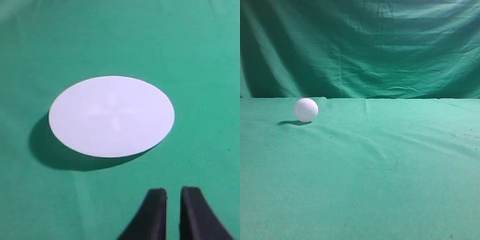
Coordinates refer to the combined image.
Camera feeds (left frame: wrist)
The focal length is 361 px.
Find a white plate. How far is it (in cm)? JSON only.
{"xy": [111, 116], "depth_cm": 34.7}
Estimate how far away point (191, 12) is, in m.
0.531
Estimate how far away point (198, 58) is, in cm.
43.0
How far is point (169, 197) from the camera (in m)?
0.276
